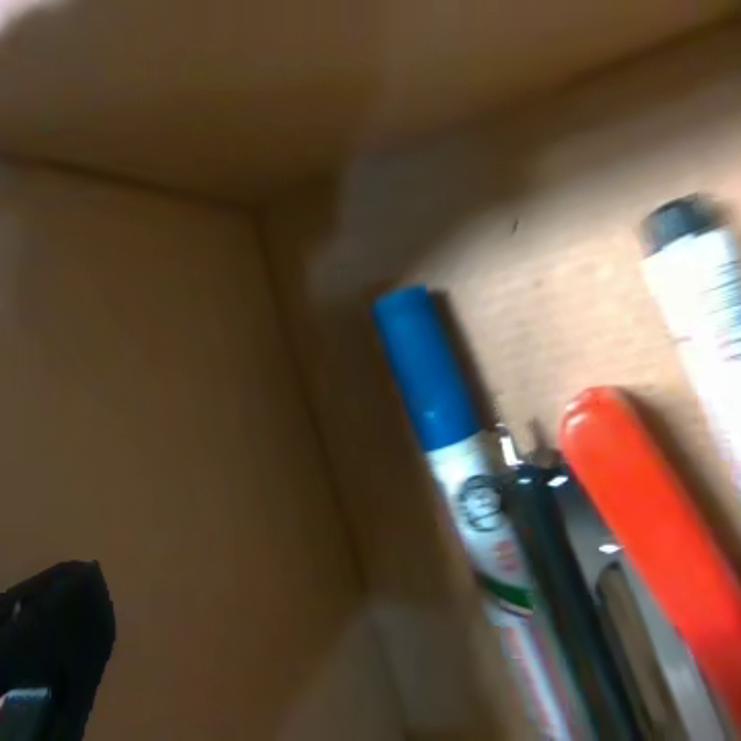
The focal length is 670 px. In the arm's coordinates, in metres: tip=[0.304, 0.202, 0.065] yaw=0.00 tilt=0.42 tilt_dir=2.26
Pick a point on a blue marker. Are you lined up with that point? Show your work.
Blue marker: at (433, 402)
Spot straight below the gripper: (507, 484)
Gap right in the picture ≈ -0.017 m
Gap up in the picture ≈ 0.019 m
Picture right, in the arm's axes = (cos(yaw), sin(yaw)) = (cos(0.00), sin(0.00)) = (1.000, 0.000)
Picture up, in the arm's axes = (-sin(yaw), cos(yaw)) = (0.000, 1.000)
Move = gap right · picture right + gap up · picture up = -0.017 · (1.000, 0.000) + 0.019 · (0.000, 1.000) = (-0.017, 0.019) m
Goal = tip + move = (0.304, 0.202) + (-0.017, 0.019) = (0.287, 0.221) m
Distance to move = √((-0.017)² + 0.019²) = 0.025 m
Lined up (within 0.02 m)? 0.025 ≥ 0.02, so no
